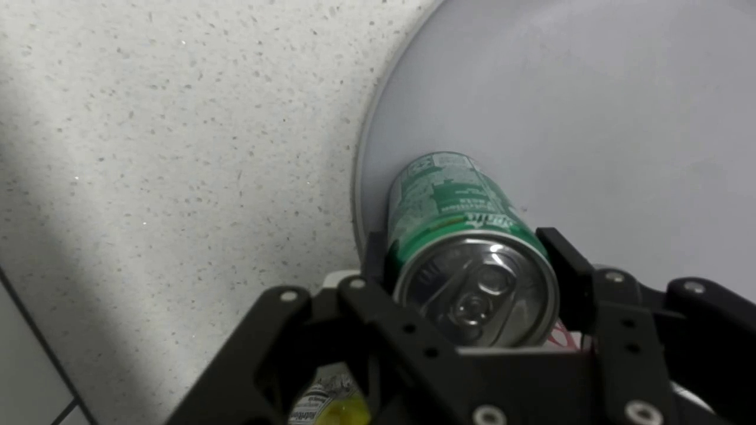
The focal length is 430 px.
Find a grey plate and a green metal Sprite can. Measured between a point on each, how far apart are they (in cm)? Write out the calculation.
Grey plate: pixel (589, 93), depth ≈ 21.1 cm
Green metal Sprite can: pixel (476, 281), depth ≈ 13.9 cm
Offset across the image ≈ 10.7 cm
Depth offset = 21.1 − 13.9 = 7.2 cm
Total distance = √(offset across the image² + depth offset²) = √(10.7² + 7.2²) = 12.9 cm
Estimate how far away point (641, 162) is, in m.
0.222
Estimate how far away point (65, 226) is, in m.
0.261
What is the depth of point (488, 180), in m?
0.186
